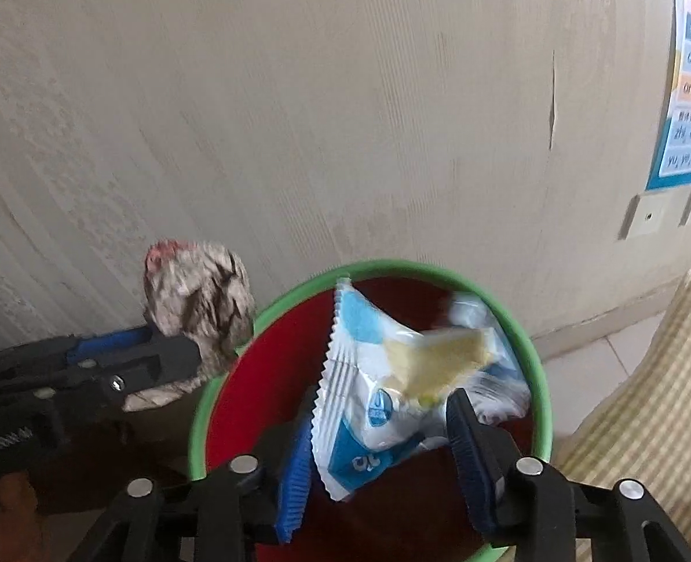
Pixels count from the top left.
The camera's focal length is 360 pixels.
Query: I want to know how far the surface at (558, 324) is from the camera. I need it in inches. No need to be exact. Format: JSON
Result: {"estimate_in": 23}
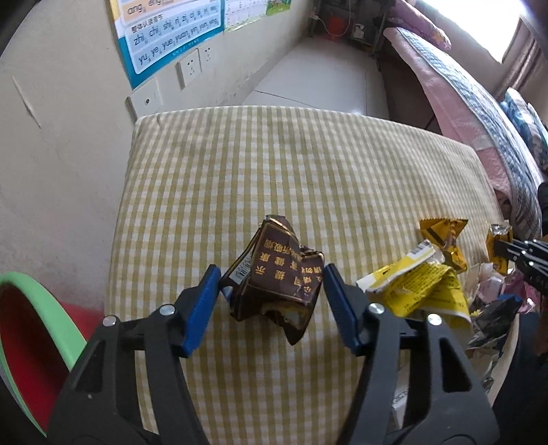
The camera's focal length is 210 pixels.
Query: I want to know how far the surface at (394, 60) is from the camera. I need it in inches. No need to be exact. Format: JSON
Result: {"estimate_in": 41}
